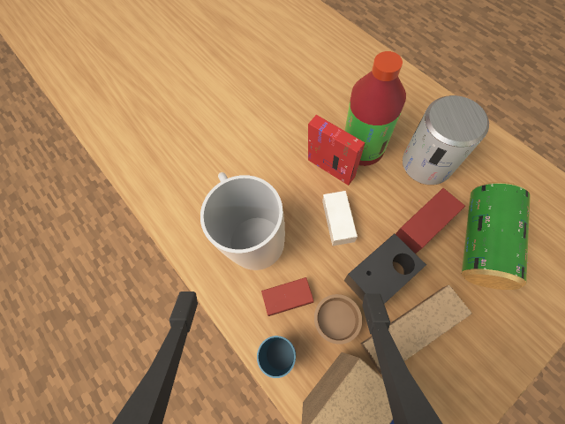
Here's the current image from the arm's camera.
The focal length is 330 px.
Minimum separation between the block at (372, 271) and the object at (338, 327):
0.012m
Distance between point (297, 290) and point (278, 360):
0.089m
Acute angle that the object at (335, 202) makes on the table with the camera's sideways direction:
81 degrees
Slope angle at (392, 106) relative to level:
59 degrees
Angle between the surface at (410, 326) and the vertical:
90 degrees
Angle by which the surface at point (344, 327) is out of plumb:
90 degrees
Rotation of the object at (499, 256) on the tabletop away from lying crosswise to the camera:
73 degrees
